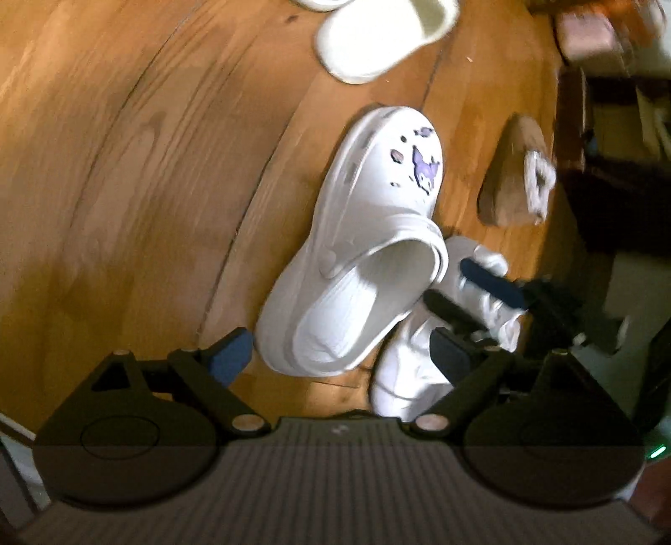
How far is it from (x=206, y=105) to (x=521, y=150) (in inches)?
17.12

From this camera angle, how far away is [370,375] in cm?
36.9

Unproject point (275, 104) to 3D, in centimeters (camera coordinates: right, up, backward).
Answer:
(-5.6, 13.8, -24.9)

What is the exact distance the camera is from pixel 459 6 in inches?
13.99

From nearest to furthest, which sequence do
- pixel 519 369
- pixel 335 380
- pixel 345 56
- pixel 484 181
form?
pixel 519 369 < pixel 345 56 < pixel 335 380 < pixel 484 181

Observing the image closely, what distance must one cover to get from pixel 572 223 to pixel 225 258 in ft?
3.07

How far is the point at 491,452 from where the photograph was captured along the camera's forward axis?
48 mm

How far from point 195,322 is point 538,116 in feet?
2.40

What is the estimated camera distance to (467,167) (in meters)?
0.41

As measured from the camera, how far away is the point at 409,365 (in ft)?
1.15

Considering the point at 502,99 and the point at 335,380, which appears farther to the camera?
the point at 502,99

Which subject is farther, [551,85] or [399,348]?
[551,85]

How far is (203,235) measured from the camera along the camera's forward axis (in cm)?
23.8

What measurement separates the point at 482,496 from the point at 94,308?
10.54 inches

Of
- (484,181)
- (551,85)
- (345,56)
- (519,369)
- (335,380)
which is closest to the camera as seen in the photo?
(519,369)

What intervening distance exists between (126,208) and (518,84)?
2.169ft

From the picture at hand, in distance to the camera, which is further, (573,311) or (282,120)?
(282,120)

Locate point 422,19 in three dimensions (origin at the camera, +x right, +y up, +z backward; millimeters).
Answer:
(99, 288, -283)

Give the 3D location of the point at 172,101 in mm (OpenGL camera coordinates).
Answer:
(-132, 127, -200)

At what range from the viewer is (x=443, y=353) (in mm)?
125

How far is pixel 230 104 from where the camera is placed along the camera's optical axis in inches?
8.94

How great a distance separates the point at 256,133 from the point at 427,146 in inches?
6.09

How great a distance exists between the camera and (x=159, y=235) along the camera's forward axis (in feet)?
0.71
